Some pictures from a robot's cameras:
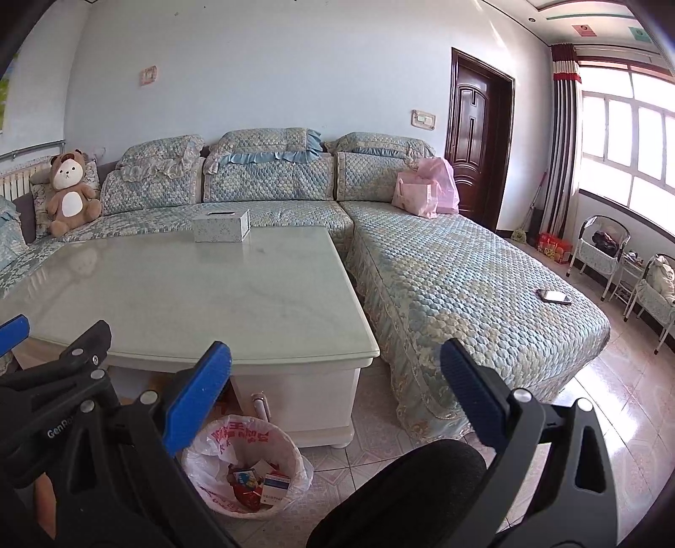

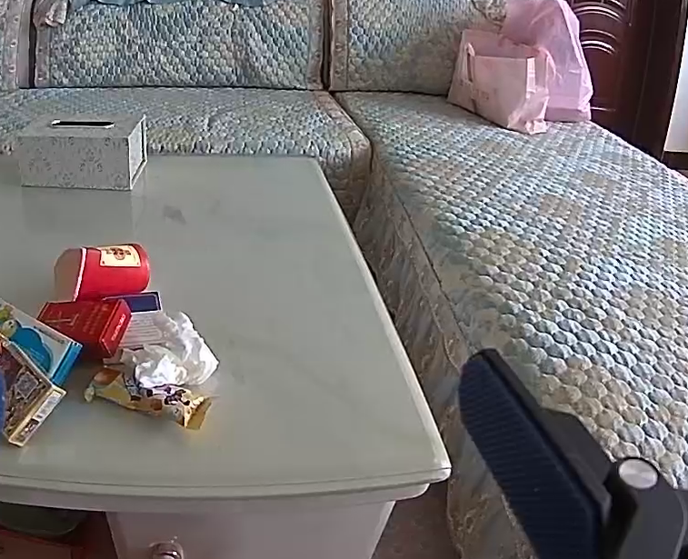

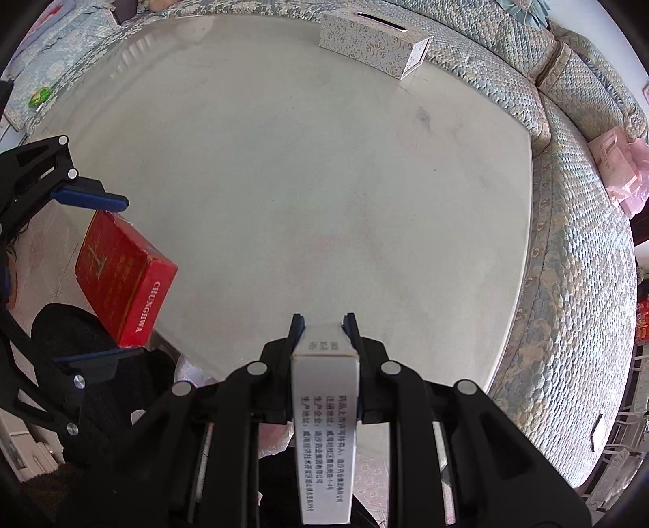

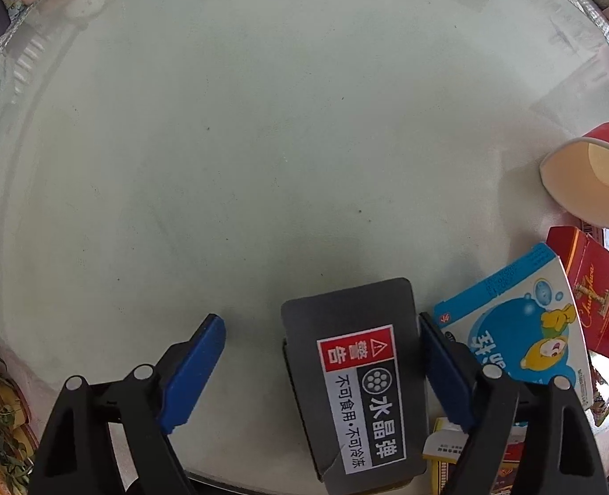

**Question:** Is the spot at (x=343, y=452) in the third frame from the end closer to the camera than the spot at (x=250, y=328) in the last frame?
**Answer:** No.

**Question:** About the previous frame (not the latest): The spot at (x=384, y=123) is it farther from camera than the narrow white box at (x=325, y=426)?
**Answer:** Yes.

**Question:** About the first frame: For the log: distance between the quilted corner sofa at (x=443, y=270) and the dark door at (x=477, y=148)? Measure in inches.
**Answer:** 97.0 inches.

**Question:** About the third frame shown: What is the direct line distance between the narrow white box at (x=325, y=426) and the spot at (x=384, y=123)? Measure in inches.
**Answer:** 14.2 inches.

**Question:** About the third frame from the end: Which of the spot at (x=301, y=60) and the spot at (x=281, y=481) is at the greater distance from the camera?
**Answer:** The spot at (x=301, y=60).

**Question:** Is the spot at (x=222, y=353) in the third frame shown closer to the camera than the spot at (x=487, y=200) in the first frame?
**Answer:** Yes.

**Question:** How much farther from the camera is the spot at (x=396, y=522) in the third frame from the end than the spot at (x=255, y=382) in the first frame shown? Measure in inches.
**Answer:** 16.1 inches.

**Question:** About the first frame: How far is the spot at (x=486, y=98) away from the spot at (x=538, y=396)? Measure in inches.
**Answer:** 121.6 inches.

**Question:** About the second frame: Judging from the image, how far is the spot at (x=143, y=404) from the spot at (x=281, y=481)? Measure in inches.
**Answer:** 5.0 inches.

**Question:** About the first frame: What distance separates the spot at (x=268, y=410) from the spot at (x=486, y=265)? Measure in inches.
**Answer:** 37.0 inches.

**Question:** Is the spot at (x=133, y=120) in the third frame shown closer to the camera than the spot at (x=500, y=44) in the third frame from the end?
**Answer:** Yes.

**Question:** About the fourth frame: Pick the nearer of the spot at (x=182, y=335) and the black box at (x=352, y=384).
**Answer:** The black box at (x=352, y=384).

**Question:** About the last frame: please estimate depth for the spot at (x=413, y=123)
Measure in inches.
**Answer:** 4.5 inches.

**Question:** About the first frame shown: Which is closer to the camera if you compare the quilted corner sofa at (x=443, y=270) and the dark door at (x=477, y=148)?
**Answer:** The quilted corner sofa.

